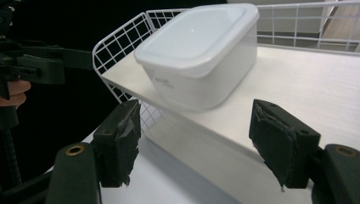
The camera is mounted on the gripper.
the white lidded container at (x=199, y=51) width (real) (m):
0.132
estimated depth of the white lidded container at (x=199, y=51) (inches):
6.7
